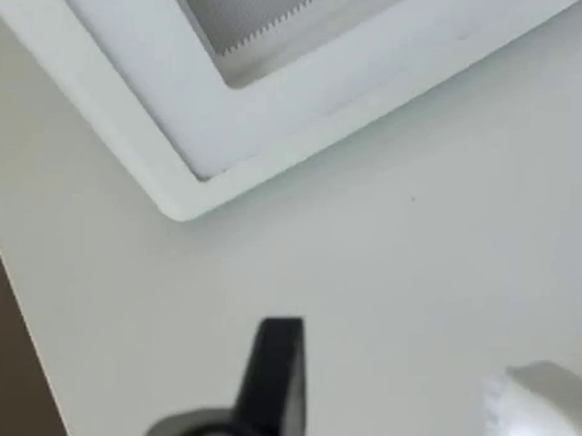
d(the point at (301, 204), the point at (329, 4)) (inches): 4
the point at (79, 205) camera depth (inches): 21
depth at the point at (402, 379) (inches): 16
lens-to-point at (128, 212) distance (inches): 21
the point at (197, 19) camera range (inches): 16
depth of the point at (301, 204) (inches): 19
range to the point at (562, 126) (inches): 18
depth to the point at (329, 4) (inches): 17
